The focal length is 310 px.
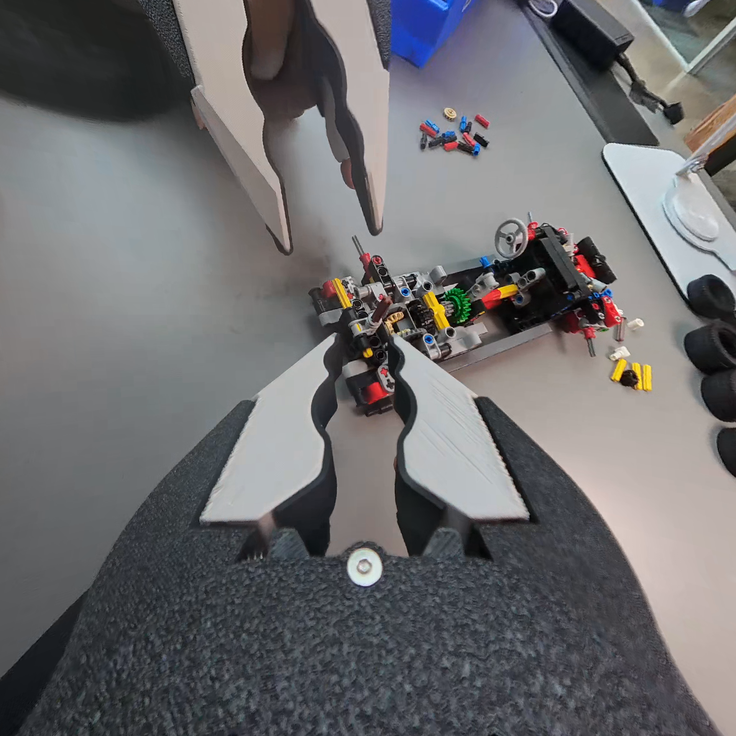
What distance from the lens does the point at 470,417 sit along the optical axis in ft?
0.290

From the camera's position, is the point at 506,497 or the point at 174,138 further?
the point at 174,138

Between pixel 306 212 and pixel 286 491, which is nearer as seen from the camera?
pixel 286 491

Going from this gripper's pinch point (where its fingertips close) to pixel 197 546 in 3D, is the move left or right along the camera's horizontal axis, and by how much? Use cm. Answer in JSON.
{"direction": "left", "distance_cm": 3.2}

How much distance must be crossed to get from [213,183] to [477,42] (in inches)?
15.13

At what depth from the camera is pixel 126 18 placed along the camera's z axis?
20.7 cm

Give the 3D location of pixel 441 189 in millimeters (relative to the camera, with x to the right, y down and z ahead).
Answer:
(63, -153, 264)

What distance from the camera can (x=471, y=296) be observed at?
19.1 cm

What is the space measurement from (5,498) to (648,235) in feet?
1.734

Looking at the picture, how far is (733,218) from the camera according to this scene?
39.6cm

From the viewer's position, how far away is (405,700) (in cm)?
3.9

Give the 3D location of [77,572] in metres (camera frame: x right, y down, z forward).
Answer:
(-0.119, 0.083, 0.126)

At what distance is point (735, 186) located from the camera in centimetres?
214.5

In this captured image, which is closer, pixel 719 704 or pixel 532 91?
pixel 719 704

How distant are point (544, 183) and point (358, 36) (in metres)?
0.260

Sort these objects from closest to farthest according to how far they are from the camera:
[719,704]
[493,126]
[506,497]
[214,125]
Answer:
1. [506,497]
2. [214,125]
3. [719,704]
4. [493,126]

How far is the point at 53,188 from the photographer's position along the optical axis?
173mm

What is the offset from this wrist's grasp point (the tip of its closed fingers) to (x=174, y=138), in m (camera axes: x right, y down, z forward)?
(-0.129, -0.139, 0.054)

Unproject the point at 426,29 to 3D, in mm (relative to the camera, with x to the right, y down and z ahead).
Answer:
(52, -303, 276)

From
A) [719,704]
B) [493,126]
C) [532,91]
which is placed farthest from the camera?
[532,91]

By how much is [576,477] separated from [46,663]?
271 millimetres

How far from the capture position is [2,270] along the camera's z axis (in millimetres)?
154

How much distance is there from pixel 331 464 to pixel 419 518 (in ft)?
0.081

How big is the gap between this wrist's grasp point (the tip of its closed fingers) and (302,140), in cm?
18.8

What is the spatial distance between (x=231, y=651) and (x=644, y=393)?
0.321 meters

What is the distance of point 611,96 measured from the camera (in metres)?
0.418

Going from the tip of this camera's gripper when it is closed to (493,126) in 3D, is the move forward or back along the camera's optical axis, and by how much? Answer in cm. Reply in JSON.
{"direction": "forward", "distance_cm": 16.4}
